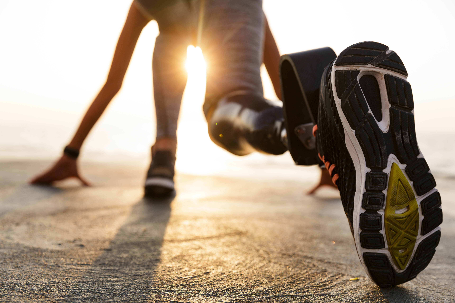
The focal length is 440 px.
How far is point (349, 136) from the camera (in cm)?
49.0
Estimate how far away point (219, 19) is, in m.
0.769
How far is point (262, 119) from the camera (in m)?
0.644
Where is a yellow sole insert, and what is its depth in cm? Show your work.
Position in the image: (400, 218)
Endpoints: (396, 163), (403, 269)
Size in the image = √((403 − 396)² + (269 − 163)²) = 106 px
True size ≈ 11.5 cm
Distance = focal length × true size / size in the image = 440 × 11.5 / 106 = 47.7 cm
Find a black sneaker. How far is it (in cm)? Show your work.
Position in the image: (378, 161)
Endpoints: (352, 45), (405, 280)
Size in the image = √((405 − 352)² + (280 − 45)²) = 241 px
True size ≈ 26.6 cm
Distance = focal length × true size / size in the image = 440 × 26.6 / 241 = 48.6 cm
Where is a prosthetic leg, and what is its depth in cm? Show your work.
Position in the image: (271, 120)
Endpoints: (224, 148), (335, 57)
Size in the image = √((335 − 224)² + (148 − 57)²) = 144 px
True size ≈ 21.0 cm
Distance = focal length × true size / size in the image = 440 × 21.0 / 144 = 64.2 cm
